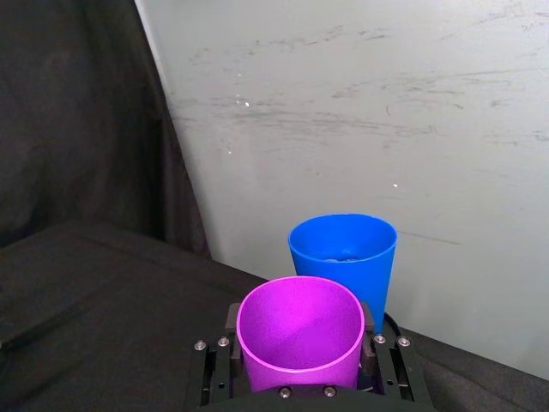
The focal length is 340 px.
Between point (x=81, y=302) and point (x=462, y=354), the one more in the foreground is point (x=462, y=354).
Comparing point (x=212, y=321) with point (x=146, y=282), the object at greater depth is point (x=146, y=282).
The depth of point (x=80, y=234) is 26.6 in.
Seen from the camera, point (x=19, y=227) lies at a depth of 26.7 in.
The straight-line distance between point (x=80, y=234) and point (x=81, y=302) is 9.8 in.
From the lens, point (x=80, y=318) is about 17.4 in away.
